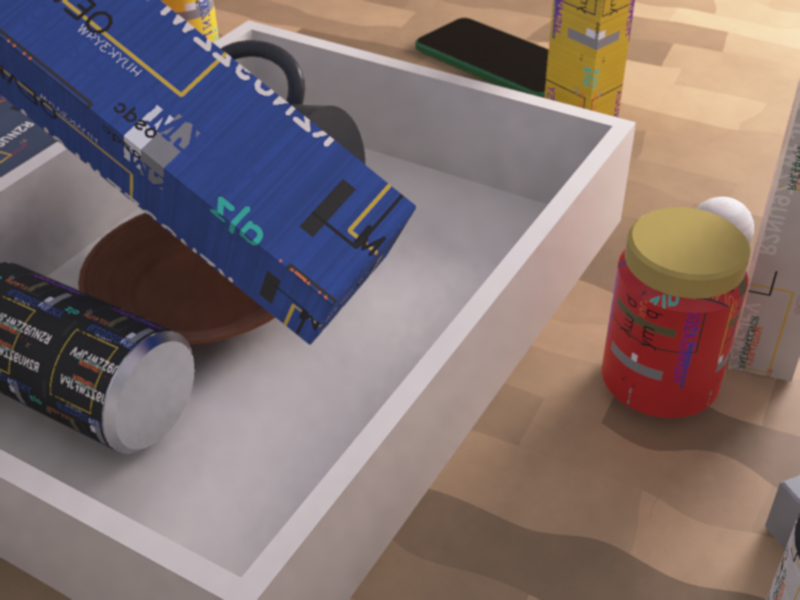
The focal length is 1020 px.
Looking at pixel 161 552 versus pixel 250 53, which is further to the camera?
pixel 250 53

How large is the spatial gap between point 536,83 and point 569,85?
7.7 cm

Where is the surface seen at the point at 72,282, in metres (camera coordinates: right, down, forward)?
(-0.204, -0.011, 0.637)

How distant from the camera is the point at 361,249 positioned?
1.563 feet

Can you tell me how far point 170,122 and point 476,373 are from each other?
19.4 centimetres

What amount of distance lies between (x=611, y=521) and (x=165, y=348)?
235mm

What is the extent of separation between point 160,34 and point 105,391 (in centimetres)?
17.2

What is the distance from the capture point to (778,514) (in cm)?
47.8

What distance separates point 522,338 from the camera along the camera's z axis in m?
0.572

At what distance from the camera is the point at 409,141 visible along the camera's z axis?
0.727 m

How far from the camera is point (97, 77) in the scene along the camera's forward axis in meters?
0.473

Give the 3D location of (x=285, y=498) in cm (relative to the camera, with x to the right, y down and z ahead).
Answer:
(-5.7, 9.8, 50.6)

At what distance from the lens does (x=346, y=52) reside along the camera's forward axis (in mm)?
713

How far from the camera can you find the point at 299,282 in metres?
0.469

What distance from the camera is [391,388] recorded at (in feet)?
1.847

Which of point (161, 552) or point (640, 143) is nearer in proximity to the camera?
point (161, 552)

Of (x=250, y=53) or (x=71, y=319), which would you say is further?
(x=250, y=53)
